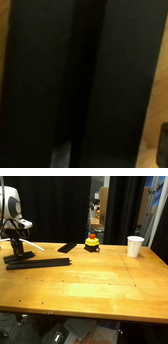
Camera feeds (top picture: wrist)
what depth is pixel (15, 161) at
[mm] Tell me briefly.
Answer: 155mm or so.
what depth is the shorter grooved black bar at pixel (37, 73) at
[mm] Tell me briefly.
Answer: 148mm or so.
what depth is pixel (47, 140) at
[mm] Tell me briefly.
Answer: 155mm or so.
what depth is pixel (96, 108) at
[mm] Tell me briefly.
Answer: 157mm or so.
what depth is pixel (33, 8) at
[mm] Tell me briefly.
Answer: 141mm or so.
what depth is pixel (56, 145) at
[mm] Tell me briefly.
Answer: 164mm or so.
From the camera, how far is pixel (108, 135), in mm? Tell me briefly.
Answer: I'd say 161mm.
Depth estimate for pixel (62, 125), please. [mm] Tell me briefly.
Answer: 163mm or so.
